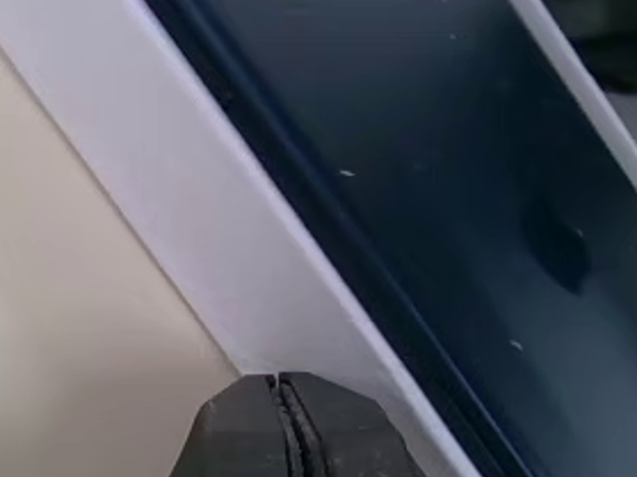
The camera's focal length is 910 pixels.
<question>Tell me the distance from the camera to pixel (158, 227).
(A) 0.198 m
(B) 0.102 m
(C) 0.027 m
(D) 0.052 m</question>
<answer>(B) 0.102 m</answer>
<question>I want to know how far pixel (441, 288) is from pixel (473, 466).
(A) 0.019 m
(B) 0.031 m</question>
<answer>(A) 0.019 m</answer>
<question>When you look at this picture and think about how far things are from the camera, which would you say is nearer, pixel (33, 170) or pixel (270, 443)?
(A) pixel (270, 443)
(B) pixel (33, 170)</question>
<answer>(A) pixel (270, 443)</answer>
<question>how far away is pixel (473, 466) from the camera in this shot
(A) 0.097 m
(B) 0.068 m</question>
<answer>(A) 0.097 m</answer>
<question>I need the actual distance from pixel (49, 290) to pixel (158, 227), not the on-screen one.
(A) 0.059 m
(B) 0.119 m
(C) 0.029 m
(D) 0.014 m</question>
<answer>(D) 0.014 m</answer>
<question>How far does the camera sit from pixel (5, 400)?
(A) 0.141 m
(B) 0.056 m
(C) 0.089 m
(D) 0.222 m</question>
<answer>(C) 0.089 m</answer>
<question>What distance separates pixel (5, 400) from pixel (270, 443)?
(A) 0.009 m
(B) 0.032 m
(C) 0.060 m
(D) 0.017 m</question>
<answer>(B) 0.032 m</answer>
<question>Need depth of pixel (441, 288) from the camera.
(A) 0.052 m
(B) 0.101 m</question>
<answer>(B) 0.101 m</answer>
